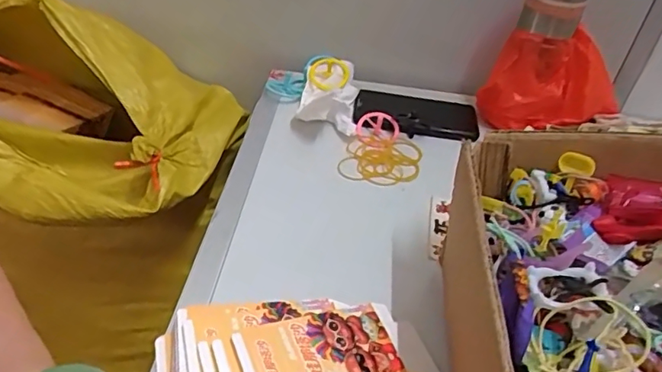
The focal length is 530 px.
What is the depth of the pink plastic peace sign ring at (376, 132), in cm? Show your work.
Endpoints: (355, 130), (399, 130)
Physical size ≈ 5.4 cm
Apparent size = 399 − 355 = 44 px
Depth = focal length × physical size ÷ apparent size = 530 × 5.4 ÷ 44 = 65.0 cm
